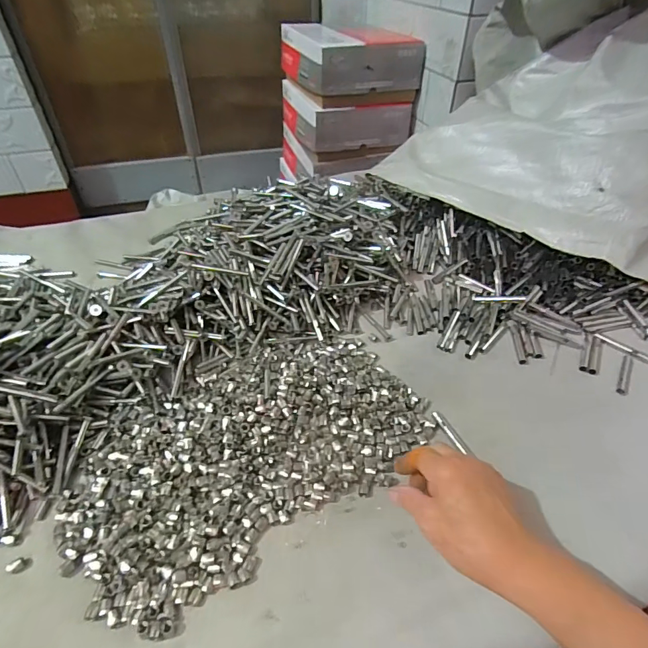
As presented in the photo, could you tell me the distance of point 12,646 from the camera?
0.33 meters

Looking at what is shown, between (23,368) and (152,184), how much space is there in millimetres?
1299

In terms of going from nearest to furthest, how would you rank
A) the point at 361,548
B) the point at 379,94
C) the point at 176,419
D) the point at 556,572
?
the point at 556,572, the point at 361,548, the point at 176,419, the point at 379,94

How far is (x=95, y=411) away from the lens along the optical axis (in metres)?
0.47

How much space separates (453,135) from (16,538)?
81.4cm

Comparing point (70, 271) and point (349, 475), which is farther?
point (70, 271)

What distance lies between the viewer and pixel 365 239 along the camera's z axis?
2.088 feet

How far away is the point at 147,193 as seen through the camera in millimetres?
1587

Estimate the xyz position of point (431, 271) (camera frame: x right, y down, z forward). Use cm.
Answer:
(16.8, -8.1, 66.0)

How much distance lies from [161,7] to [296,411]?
1.38 meters

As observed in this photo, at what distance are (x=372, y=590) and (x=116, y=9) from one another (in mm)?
1638

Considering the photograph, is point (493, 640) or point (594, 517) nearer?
point (493, 640)

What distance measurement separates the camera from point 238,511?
1.293ft

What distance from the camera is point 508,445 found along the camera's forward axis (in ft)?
1.44

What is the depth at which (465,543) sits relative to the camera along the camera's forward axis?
0.30m

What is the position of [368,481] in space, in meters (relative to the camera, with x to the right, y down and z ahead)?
(0.044, 0.156, 0.417)

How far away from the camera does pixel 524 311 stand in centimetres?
57.3

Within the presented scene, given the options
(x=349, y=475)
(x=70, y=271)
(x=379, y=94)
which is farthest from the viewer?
(x=379, y=94)

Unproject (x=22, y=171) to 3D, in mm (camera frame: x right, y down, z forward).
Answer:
(-956, -483, 1340)

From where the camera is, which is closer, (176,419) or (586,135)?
(176,419)

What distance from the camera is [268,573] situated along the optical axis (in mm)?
365

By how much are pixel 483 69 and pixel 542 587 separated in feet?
3.23

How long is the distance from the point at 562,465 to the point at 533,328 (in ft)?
0.65
